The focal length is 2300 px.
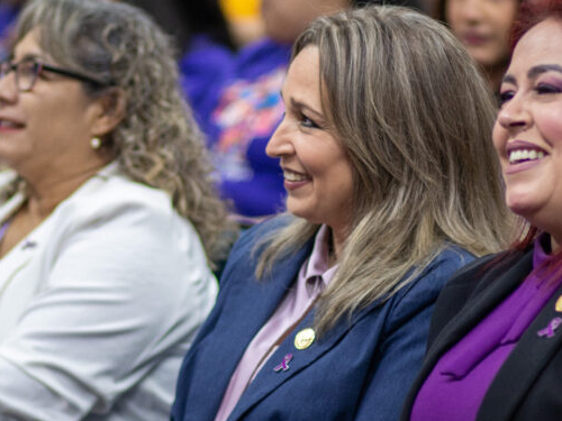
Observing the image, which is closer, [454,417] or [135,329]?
[454,417]

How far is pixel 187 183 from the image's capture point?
5.61 m

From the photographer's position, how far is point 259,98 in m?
8.19

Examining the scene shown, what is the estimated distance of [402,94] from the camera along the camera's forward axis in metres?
4.14

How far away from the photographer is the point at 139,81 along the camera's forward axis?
18.9 ft

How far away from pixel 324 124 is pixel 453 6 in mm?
3113

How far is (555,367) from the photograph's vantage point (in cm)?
305

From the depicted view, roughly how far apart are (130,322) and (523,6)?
64.1 inches

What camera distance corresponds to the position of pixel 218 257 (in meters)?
5.69

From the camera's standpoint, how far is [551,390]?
3.02 m

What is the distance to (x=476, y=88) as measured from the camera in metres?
4.26

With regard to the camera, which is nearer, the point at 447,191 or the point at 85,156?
the point at 447,191

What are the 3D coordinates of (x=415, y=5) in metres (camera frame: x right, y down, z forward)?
(0.45, -0.68, 7.63)

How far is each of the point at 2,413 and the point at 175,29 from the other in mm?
4488

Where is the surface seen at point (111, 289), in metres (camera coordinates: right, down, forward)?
(-0.37, 0.17, 5.05)

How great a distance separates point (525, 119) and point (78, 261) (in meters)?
1.92

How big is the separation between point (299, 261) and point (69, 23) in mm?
1432

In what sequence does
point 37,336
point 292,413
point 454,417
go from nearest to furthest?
1. point 454,417
2. point 292,413
3. point 37,336

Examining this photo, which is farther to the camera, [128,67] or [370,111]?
[128,67]

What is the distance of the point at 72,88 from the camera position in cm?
568

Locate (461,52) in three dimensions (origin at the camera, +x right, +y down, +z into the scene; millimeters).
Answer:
(335, -294, 4268)

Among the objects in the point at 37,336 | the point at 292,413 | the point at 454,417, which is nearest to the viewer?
the point at 454,417

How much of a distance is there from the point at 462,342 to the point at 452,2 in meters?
3.90
